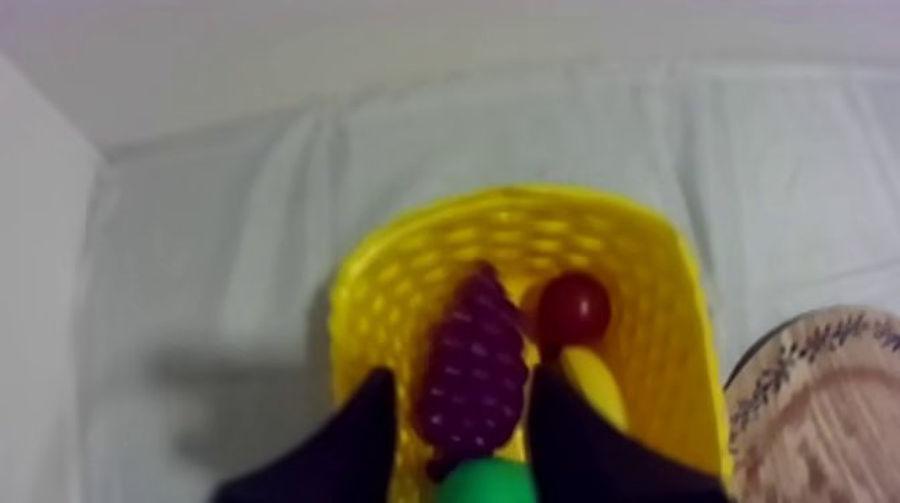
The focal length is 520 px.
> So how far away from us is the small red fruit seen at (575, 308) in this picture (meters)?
0.31m.
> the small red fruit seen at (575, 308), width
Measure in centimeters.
5cm.
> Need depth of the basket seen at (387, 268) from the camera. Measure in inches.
11in.
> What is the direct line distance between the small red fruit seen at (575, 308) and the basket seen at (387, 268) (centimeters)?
12cm.
